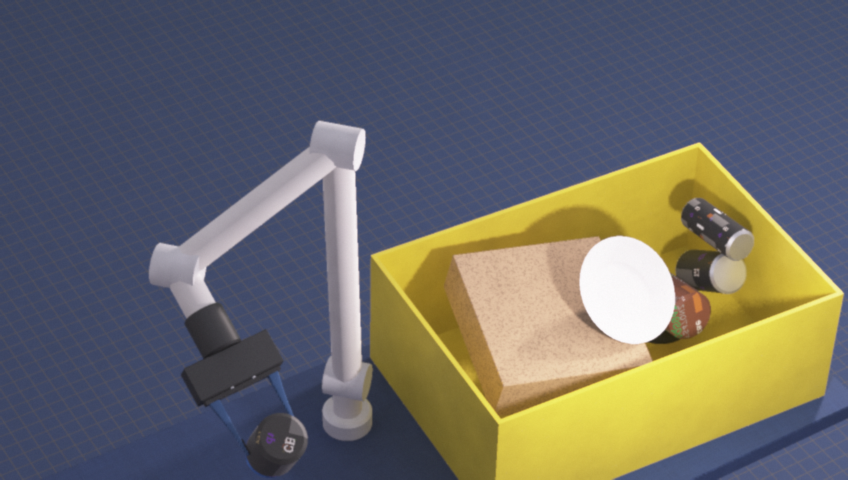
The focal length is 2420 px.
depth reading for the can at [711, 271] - 3.79 m
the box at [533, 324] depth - 3.65 m
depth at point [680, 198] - 3.97 m
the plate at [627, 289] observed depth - 3.70 m
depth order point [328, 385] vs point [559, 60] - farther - point [559, 60]
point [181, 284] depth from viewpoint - 3.28 m
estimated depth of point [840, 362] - 4.91 m
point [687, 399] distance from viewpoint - 3.63 m
